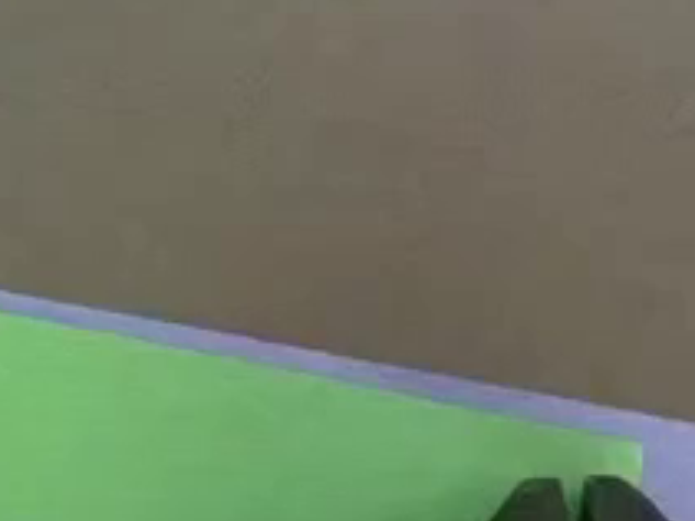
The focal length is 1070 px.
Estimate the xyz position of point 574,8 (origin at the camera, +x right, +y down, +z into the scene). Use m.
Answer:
(0.025, -0.028, 0.119)

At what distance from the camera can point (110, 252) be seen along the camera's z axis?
110mm

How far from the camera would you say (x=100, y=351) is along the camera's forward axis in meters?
0.11

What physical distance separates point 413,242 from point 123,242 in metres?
0.03

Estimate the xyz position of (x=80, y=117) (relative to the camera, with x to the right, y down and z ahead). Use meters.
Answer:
(-0.027, -0.014, 0.112)

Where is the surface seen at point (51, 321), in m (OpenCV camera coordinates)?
(-0.029, 0.006, 0.107)

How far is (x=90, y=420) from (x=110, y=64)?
0.04 metres

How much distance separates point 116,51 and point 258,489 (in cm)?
4.7

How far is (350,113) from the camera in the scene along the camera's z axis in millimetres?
115

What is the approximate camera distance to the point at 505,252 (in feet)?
0.37

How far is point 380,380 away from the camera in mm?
109

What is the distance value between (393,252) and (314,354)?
13mm

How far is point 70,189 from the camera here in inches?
4.36

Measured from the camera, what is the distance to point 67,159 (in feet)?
0.36

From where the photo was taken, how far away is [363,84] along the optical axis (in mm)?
116

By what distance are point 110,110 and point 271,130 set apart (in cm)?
1.6

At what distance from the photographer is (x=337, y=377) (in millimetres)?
109

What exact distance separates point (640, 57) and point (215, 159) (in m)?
0.05
